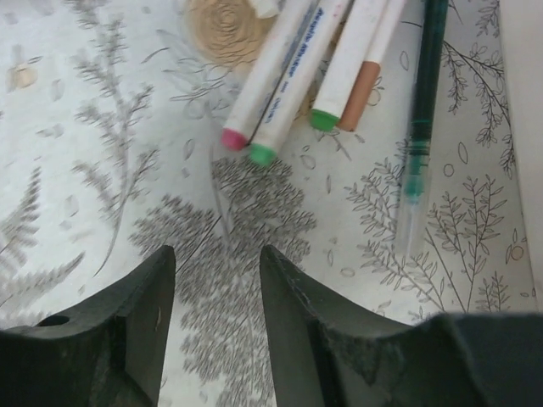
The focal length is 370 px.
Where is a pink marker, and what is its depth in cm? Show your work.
Position in the image: (283, 37)
Endpoints: (253, 64), (280, 78)
Size in pixels = √((280 - 253)² + (78 - 64)²) = 30 px
Real size ≈ 1.3 cm
Depth = focal length · real size / size in pixels = 370 · 1.3 / 30 = 16.0 cm
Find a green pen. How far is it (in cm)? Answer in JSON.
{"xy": [417, 174], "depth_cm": 17.4}
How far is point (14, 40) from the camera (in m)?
0.155
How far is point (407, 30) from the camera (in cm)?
17.4
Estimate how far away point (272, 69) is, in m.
0.160
